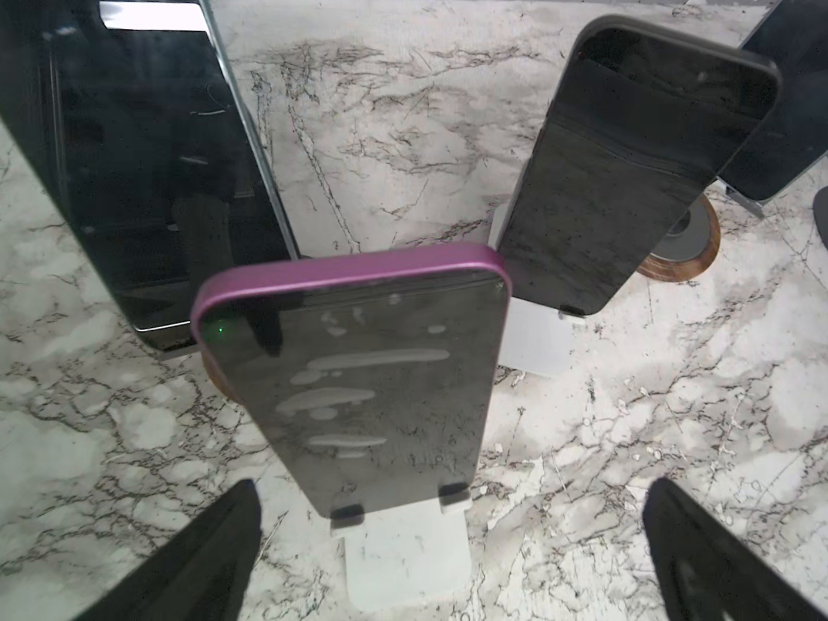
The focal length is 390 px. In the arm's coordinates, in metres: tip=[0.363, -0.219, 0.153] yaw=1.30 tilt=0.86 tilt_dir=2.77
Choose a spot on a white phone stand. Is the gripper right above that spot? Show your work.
White phone stand: pixel (406, 557)
Where the gripper would land: (425, 482)
Offset right in the picture ~ -0.005 m
Offset up in the picture ~ -0.037 m
Picture right, in the arm's axes = (cos(yaw), sin(yaw)) = (cos(1.30), sin(1.30)) = (0.267, 0.964)
Picture up, in the arm's axes = (-sin(yaw), cos(yaw)) = (-0.964, 0.267)
Move = offset right * picture right + offset up * picture up = -0.005 * (0.267, 0.964) + (-0.037) * (-0.964, 0.267) = (0.034, -0.015) m
New position = tip + move = (0.363, -0.219) + (0.034, -0.015) = (0.397, -0.234) m
Length of the move = sqrt(0.034**2 + (-0.015)**2) = 0.037 m
Lined up (within 0.02 m)? 0.037 >= 0.02, so no
